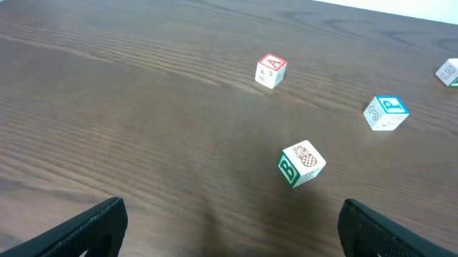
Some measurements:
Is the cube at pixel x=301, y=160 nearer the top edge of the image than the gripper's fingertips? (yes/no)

Yes

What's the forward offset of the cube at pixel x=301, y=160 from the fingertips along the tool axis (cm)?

10.7 centimeters

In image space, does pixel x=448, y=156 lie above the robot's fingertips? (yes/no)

Yes

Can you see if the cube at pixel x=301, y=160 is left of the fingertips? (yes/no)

No

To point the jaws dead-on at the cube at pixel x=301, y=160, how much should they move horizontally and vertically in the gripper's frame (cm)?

6.5 centimeters right; 4.7 centimeters down

